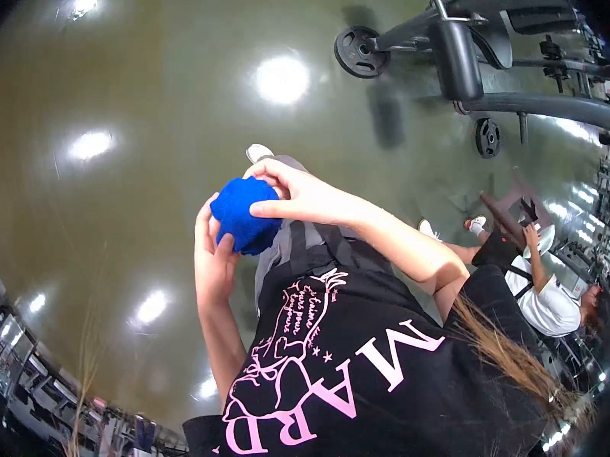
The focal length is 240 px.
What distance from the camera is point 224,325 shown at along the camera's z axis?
1.009 feet

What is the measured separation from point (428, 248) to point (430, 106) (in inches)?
50.15

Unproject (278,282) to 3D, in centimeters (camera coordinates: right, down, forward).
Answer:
(-4.4, 9.0, 38.3)

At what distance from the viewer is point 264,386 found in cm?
18.7

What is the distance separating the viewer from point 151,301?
1433 millimetres

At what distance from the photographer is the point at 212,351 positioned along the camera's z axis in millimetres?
304

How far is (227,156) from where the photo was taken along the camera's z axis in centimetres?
110.0

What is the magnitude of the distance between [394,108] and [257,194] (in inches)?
47.12

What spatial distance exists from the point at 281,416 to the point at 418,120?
146.3 centimetres

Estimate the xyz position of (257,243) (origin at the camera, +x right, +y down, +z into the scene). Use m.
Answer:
(-0.055, 0.018, 0.272)

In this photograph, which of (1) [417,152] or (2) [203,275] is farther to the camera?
(1) [417,152]

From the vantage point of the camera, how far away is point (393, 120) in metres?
1.156

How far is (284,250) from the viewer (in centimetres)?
47.6

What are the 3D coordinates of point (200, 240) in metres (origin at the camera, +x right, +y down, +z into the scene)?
(-0.133, 0.015, 0.279)

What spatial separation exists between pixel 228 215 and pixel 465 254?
133.3cm

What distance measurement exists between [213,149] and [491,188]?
2.069m

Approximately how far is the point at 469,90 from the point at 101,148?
171.8 centimetres

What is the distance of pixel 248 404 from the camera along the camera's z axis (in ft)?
0.574

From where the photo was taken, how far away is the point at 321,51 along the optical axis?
921mm
